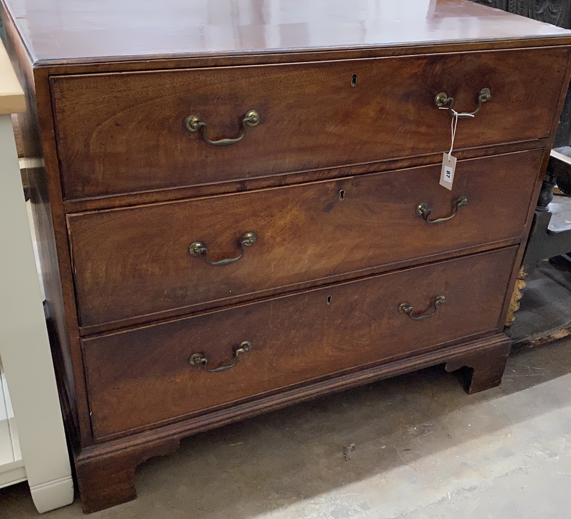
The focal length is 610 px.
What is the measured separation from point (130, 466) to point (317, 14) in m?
0.89

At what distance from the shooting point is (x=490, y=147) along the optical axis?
1.12 metres

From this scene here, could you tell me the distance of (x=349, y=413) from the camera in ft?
4.49

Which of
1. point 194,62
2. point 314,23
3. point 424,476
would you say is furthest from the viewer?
point 424,476

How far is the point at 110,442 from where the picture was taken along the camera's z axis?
1061 millimetres

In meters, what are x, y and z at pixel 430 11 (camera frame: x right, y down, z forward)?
(0.29, -0.49, 1.20)

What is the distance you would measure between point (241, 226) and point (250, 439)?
538 mm

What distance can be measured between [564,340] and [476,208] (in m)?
0.66

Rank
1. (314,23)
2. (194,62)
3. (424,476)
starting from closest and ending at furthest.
1. (194,62)
2. (314,23)
3. (424,476)

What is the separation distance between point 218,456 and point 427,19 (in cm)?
94

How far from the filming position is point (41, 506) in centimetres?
110

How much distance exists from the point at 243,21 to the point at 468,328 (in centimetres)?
80

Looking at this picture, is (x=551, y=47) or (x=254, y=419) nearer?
(x=551, y=47)

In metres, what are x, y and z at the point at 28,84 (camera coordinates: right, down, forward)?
(-0.36, -0.24, 0.84)

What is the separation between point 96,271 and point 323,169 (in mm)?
388

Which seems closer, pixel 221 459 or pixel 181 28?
pixel 181 28

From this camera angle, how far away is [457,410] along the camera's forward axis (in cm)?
139

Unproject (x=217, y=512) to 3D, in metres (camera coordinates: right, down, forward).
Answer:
(-0.13, 0.47, 1.13)

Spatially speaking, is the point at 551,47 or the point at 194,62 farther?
the point at 551,47

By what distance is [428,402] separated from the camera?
1.41 m

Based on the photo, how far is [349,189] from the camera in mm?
1033

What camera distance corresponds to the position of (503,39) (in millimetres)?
1017

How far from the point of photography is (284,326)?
3.68ft
